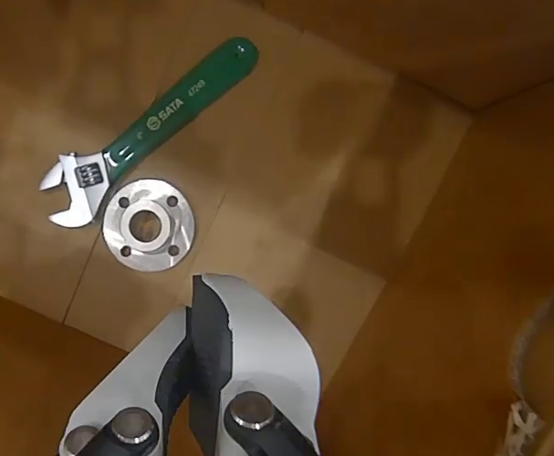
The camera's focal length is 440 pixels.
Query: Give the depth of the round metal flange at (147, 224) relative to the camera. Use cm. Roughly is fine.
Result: 27 cm.
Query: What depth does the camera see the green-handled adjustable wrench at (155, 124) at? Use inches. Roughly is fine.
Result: 10 in.
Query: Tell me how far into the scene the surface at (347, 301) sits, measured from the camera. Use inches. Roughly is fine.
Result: 11 in.
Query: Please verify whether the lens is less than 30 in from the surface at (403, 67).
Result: Yes.
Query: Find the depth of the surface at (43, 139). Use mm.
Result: 261 mm.
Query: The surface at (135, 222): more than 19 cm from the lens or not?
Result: Yes.
